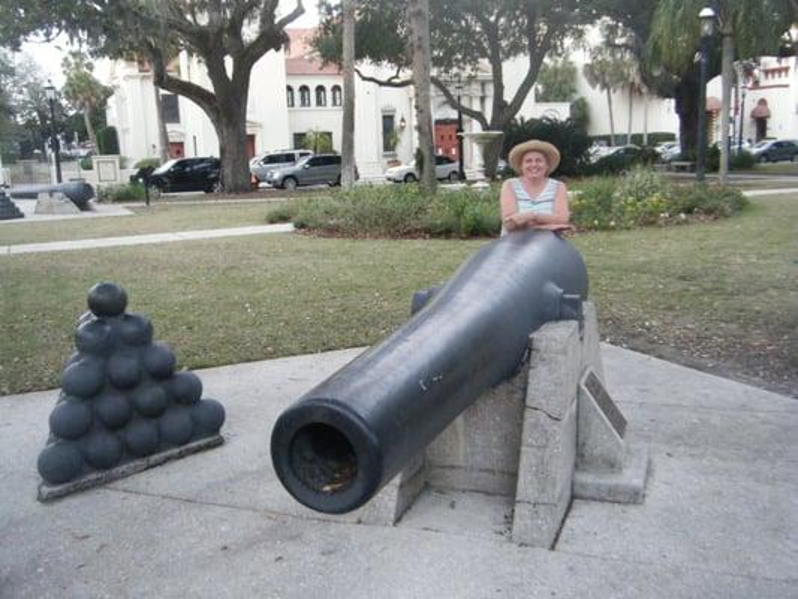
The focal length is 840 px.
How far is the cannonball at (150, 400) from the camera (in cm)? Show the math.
Edge pixels: (132, 400), (168, 400)
Real size ≈ 19.2 cm
Size in pixels = 168 − 132 = 36 px
Depth = focal length × real size ÷ size in pixels = 840 × 19.2 ÷ 36 = 448.0 cm
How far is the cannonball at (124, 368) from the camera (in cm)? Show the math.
Edge pixels: (124, 353), (124, 389)
Real size ≈ 18.5 cm
Size in pixels = 389 − 353 = 36 px
Depth = focal length × real size ÷ size in pixels = 840 × 18.5 ÷ 36 = 431.7 cm
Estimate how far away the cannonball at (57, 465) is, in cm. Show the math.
Edge pixels: (36, 463), (83, 463)
Real size ≈ 23.5 cm
Size in pixels = 83 − 36 = 47 px
Depth = focal length × real size ÷ size in pixels = 840 × 23.5 ÷ 47 = 420.0 cm
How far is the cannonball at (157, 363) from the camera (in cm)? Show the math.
Edge pixels: (159, 343), (159, 379)
Real size ≈ 18.9 cm
Size in pixels = 379 − 343 = 36 px
Depth = focal length × real size ÷ size in pixels = 840 × 18.9 ÷ 36 = 441.0 cm
